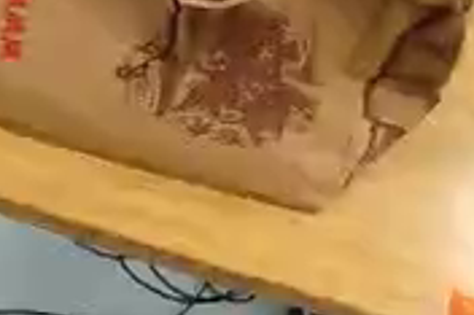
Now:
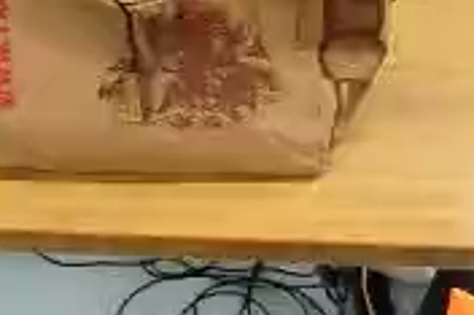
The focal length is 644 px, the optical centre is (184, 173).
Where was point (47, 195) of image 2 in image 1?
[29, 156]
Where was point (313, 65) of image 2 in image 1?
[356, 101]
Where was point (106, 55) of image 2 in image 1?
[137, 31]
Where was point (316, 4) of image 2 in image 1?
[384, 39]
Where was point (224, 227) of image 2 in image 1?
[207, 246]
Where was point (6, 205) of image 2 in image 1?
out of view
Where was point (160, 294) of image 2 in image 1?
hidden
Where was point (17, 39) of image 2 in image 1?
out of view
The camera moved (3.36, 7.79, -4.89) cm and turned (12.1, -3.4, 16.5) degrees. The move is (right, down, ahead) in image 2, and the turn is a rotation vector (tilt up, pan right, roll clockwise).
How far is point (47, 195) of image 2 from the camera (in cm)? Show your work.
Match in image 1: (29, 156)
Lens distortion: small
Corrected for the turn = (29, 156) rotated by (-12.1, 3.4, -16.5) degrees = (87, 331)
Parallax in y = 331 - 195 = 136 px
Pixels from centre = 331 - 173 = 158 px
Depth = (focal length * move down - pixels from centre * move ahead) / parallax = (644 * 7.79 - 158 * (-4.89)) / 136 = (5016.76 - (-772.62)) / 136 = 5789.38 / 136 = 42.6 cm
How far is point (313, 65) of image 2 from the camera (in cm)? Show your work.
Match in image 1: (356, 101)
Lens distortion: small
Corrected for the turn = (356, 101) rotated by (-12.1, 3.4, -16.5) degrees = (387, 184)
Parallax in y = 184 - 65 = 119 px
Pixels from centre = 184 - 173 = 11 px
Depth = (focal length * move down - pixels from centre * move ahead) / parallax = (644 * 7.79 - 11 * (-4.89)) / 119 = (5016.76 - (-53.79)) / 119 = 5070.55 / 119 = 42.6 cm
